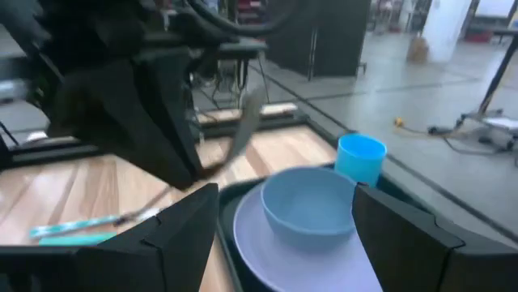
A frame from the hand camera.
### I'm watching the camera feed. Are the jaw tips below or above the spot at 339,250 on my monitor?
Above.

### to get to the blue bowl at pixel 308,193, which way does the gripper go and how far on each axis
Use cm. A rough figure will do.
Right by 7 cm, then down by 17 cm, then forward by 29 cm.

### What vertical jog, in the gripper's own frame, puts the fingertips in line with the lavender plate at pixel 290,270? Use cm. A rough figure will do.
Down by 23 cm.

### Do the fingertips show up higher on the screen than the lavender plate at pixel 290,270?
Yes.

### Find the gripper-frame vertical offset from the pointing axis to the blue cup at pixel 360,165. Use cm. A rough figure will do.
Down by 14 cm.

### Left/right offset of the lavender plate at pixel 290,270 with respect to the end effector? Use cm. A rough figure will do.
Right by 3 cm.

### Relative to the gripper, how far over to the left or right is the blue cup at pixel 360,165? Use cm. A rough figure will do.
Right by 17 cm.

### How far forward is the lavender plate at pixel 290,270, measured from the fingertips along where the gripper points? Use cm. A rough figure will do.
18 cm.

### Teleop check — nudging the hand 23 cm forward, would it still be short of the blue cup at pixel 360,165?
Yes.

